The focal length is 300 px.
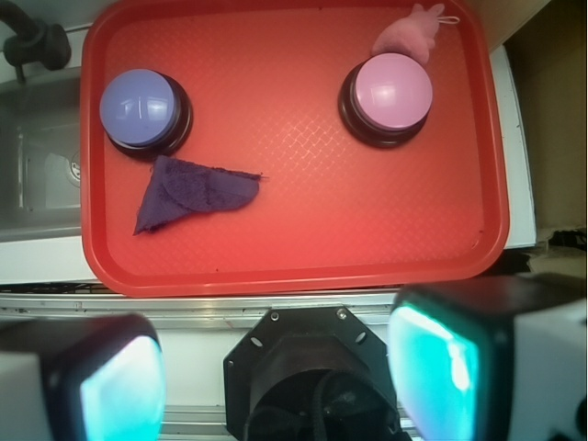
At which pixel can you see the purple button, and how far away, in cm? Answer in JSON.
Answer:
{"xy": [141, 110], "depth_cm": 25.9}

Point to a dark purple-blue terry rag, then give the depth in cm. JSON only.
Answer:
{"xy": [190, 192], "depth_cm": 26.6}

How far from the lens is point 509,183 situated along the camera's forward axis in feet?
0.961

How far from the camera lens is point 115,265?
0.290m

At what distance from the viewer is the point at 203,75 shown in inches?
11.57

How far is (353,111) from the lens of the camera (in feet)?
0.883

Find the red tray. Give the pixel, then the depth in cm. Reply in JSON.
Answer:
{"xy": [303, 231], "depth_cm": 28.7}

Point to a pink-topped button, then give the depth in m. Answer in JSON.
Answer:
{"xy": [390, 92], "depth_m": 0.256}

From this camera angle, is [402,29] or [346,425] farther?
[402,29]

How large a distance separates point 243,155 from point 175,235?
10.1 centimetres

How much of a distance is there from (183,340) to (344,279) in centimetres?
16.1

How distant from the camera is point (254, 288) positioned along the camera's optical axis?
27.7 cm

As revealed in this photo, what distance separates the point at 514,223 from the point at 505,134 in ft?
0.302

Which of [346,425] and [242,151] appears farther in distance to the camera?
[242,151]

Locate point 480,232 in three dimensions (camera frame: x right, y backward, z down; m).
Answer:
(0.197, -0.286, 0.008)

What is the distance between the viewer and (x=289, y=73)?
0.294m

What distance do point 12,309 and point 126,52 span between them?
288 mm

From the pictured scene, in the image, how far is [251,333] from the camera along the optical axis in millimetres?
270

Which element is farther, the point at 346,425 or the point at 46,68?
the point at 46,68

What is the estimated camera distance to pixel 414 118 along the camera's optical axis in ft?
0.845

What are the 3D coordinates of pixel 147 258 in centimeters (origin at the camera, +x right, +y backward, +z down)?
(-12.8, -29.1, 3.3)
